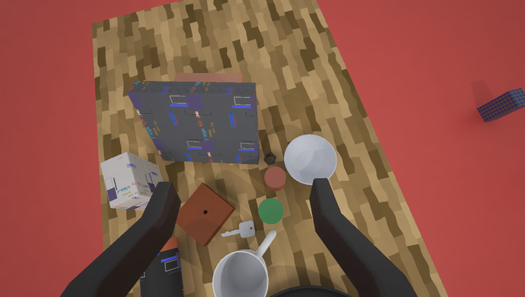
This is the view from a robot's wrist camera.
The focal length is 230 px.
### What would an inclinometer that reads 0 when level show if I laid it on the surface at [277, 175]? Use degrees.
0

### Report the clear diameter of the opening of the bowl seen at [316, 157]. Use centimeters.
8

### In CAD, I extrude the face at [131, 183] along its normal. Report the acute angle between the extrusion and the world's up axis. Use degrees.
1

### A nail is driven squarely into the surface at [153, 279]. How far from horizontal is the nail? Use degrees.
86

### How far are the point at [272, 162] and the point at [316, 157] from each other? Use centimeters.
8

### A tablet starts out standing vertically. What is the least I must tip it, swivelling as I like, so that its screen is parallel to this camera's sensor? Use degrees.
73

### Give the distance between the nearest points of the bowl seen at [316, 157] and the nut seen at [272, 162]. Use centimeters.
2

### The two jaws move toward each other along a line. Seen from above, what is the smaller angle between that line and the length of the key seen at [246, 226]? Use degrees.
11

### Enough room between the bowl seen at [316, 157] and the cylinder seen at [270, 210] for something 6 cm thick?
no

